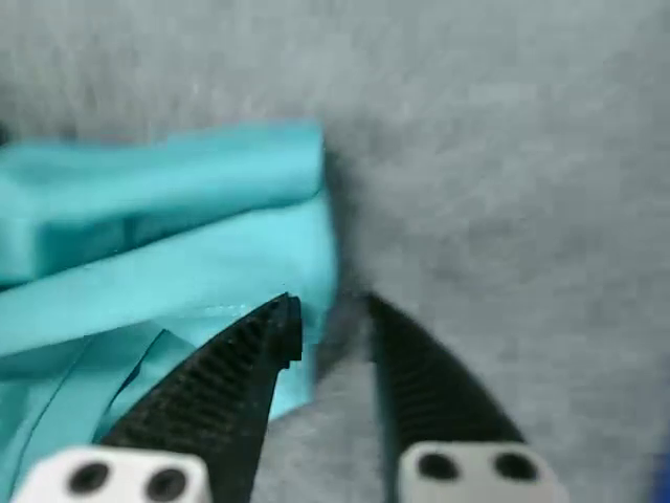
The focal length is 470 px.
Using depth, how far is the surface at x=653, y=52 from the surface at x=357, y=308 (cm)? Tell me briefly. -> Approximately 12.5 cm.
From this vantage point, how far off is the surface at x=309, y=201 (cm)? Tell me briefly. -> 14.6 cm.
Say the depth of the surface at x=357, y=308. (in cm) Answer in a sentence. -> That's 16.5 cm.
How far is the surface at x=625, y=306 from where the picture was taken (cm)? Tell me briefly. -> Estimated at 16.0 cm.
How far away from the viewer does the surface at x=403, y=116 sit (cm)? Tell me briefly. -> Approximately 15.5 cm.
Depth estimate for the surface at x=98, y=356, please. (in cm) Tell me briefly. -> Around 15.8 cm.
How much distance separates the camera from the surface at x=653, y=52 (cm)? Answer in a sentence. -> I'd estimate 14.9 cm.
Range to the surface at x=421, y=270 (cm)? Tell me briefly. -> Depth: 16.2 cm.
